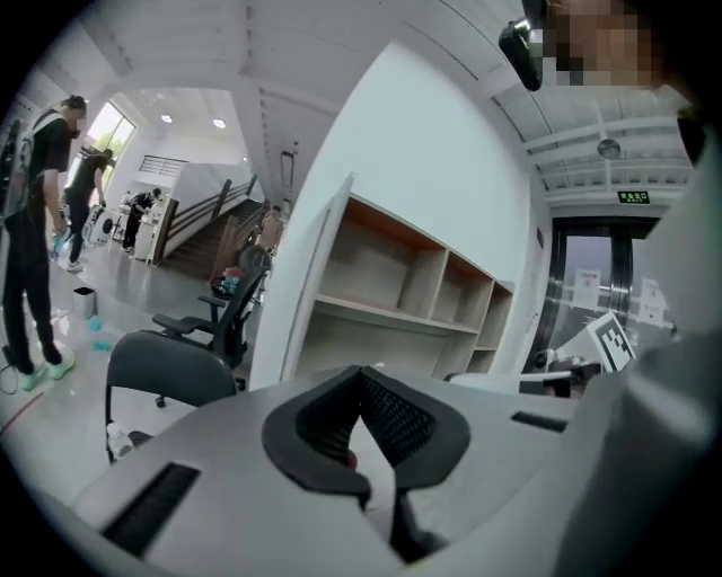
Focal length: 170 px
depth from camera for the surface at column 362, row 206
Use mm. 346 mm
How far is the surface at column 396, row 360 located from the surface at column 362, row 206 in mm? 525 mm
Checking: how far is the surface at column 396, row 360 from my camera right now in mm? 593 mm
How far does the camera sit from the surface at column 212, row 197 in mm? 3381 mm
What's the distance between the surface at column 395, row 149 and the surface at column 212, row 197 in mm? 5369 mm
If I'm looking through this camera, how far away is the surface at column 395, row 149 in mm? 475 mm
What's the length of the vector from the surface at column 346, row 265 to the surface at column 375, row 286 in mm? 112 mm
